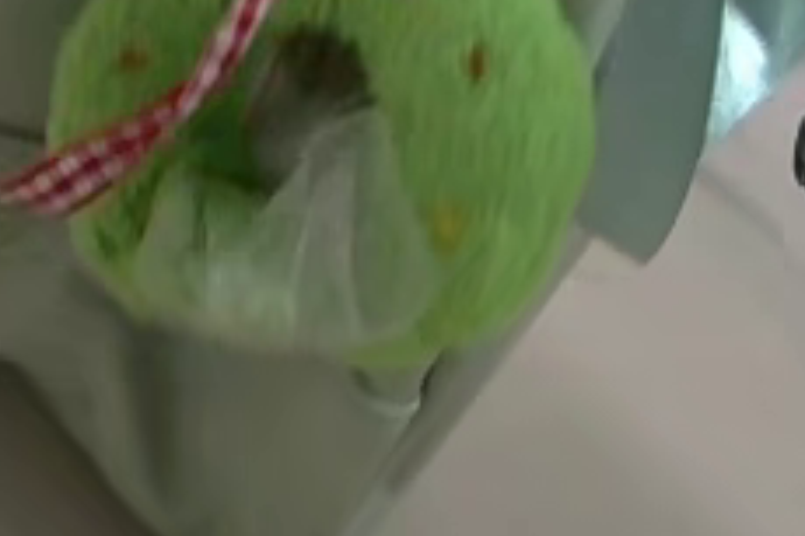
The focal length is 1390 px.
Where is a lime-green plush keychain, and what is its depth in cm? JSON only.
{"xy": [358, 204], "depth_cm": 15.4}
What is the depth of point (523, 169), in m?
0.146
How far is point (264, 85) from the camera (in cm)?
16.1
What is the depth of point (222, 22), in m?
0.152
